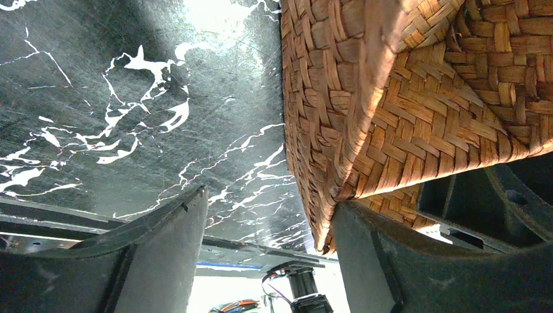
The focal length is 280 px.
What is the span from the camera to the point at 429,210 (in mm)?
186

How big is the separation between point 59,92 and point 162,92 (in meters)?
0.046

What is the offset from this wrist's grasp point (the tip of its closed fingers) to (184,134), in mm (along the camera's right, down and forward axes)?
(-53, -34, 30)

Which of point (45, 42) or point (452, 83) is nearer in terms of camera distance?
point (45, 42)

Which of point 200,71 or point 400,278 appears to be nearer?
point 400,278

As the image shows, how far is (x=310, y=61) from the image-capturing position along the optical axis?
11.1 cm

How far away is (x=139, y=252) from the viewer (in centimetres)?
7.4

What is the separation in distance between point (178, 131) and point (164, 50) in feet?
0.192

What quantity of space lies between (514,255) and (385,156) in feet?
0.288

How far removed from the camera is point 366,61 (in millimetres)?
75

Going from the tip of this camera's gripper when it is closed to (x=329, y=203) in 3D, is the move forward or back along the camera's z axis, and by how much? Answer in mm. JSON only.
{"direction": "back", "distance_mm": 26}

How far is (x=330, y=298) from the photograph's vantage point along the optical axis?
0.891m

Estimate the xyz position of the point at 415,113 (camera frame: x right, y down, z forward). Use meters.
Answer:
(0.070, -0.023, 0.136)

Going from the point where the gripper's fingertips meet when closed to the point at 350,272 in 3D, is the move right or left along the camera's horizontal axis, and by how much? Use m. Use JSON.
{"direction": "right", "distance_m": 0.033}

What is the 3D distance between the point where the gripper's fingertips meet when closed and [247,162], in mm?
80

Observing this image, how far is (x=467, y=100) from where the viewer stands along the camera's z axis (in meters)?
0.139

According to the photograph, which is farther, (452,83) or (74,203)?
(74,203)

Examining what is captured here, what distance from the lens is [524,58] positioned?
0.118 metres

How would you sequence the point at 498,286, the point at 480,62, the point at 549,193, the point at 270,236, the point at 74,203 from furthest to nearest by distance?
the point at 270,236, the point at 74,203, the point at 549,193, the point at 480,62, the point at 498,286

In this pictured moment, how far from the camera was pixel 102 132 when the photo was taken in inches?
6.33

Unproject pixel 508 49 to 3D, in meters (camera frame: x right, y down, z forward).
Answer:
(0.105, -0.048, 0.123)

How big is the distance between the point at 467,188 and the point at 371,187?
0.093 m

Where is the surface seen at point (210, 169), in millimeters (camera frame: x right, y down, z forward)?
(-47, 8, 221)

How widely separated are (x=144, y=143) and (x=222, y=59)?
7.8 cm

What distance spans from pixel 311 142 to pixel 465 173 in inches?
4.38

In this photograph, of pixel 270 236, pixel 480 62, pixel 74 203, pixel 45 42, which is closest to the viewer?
pixel 45 42

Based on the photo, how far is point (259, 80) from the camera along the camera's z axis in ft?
0.512
